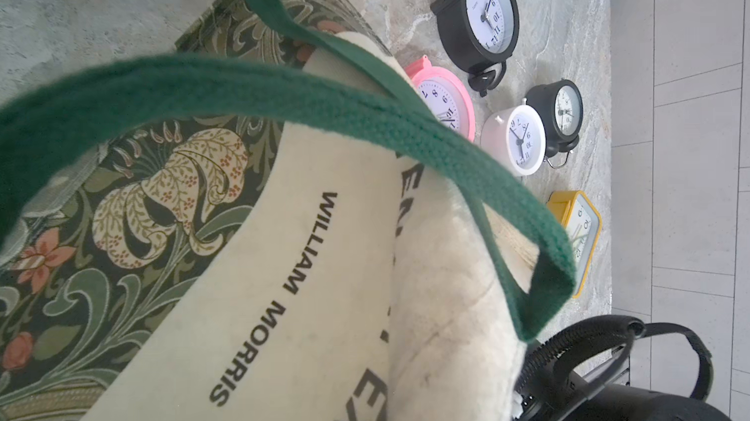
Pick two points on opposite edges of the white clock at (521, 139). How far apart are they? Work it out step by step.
Real span ≈ 9.7 cm
Edges: (492, 115), (543, 158)
Apparent span = sqrt((543 - 492)^2 + (158 - 115)^2) = 67 px
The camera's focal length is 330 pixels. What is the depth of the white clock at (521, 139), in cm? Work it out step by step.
Distance from the camera = focal length * real span / apparent span = 330 * 9.7 / 67 = 47.8 cm
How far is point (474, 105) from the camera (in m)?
0.45
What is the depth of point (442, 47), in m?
0.41
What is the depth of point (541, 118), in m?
0.48
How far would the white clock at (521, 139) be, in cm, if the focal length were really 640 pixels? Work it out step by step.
Distance from the camera = focal length * real span / apparent span = 640 * 9.7 / 67 = 92.7 cm
